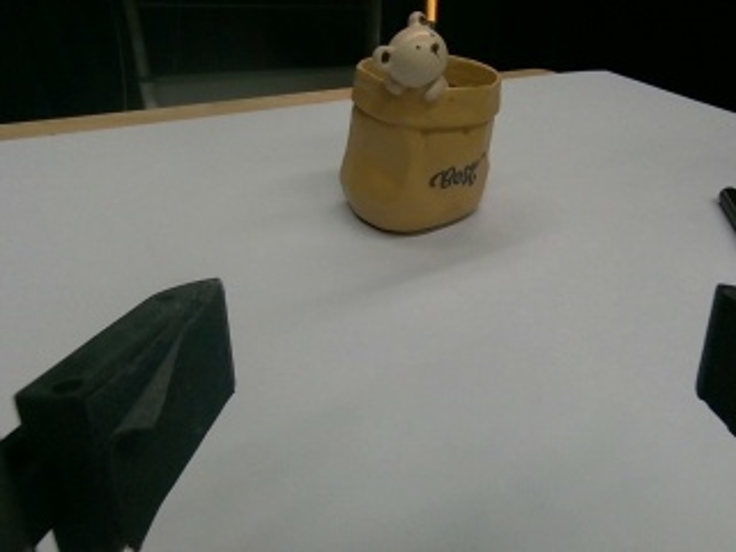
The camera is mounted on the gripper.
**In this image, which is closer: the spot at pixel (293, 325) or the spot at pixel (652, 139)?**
the spot at pixel (293, 325)

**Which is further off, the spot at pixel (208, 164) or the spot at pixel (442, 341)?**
the spot at pixel (208, 164)

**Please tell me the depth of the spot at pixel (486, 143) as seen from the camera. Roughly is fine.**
~26 centimeters

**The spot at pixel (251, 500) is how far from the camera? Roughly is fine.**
~15 centimeters

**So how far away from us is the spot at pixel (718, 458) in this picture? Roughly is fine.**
~16 centimeters

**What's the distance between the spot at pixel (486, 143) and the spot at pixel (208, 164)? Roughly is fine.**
~18 centimeters

